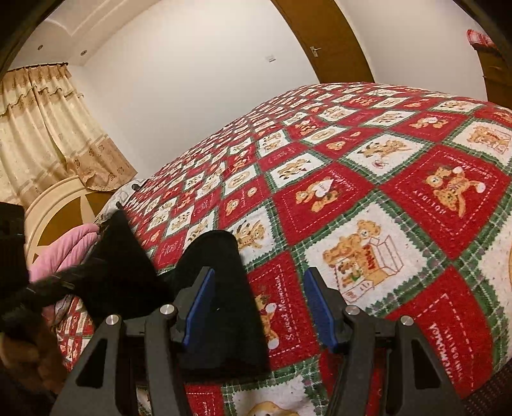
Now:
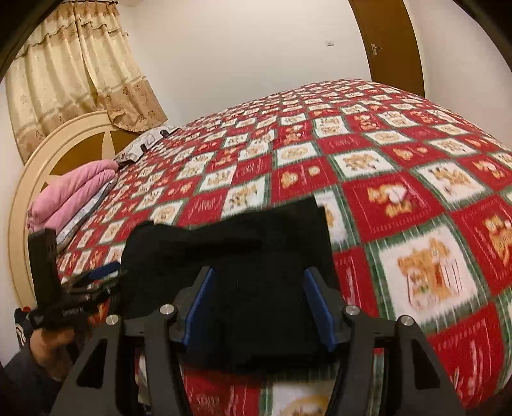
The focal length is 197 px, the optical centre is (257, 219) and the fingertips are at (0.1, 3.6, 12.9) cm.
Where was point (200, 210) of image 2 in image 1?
[166, 254]
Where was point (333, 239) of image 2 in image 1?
[263, 250]
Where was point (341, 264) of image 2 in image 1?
[270, 272]
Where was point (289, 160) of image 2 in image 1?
[233, 188]
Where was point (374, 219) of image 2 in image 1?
[300, 219]
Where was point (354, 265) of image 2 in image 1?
[282, 270]
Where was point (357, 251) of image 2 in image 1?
[284, 255]
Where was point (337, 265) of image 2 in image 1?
[267, 274]
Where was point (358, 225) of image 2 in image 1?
[285, 230]
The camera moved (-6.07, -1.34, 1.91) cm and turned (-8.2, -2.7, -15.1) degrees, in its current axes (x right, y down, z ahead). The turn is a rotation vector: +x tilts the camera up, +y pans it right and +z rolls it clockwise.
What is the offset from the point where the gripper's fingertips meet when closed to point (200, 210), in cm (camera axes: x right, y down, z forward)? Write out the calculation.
Same point in image 1: (166, 254)
Lens distortion: too large to triangulate
Depth by eye ≈ 32.4 cm
Right of the camera ≈ -9.6 cm
Down from the camera ≈ -1.6 cm
Offset = (right, down, depth) - fingertips = (-9.6, -1.6, 32.4) - (0.1, 3.6, 12.9) = (-9.7, -5.2, 19.5) cm
Between the fingers? no
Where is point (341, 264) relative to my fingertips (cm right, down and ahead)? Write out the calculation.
Same point in image 1: (270, 272)
Lens distortion: too large to triangulate
Depth by eye ≈ 15.4 cm
Right of the camera ≈ 7.1 cm
Down from the camera ≈ 3.8 cm
Offset = (right, down, depth) - fingertips = (7.1, 3.8, 15.4) - (0.1, 3.6, 12.9) = (7.0, 0.2, 2.5) cm
Between the fingers? no
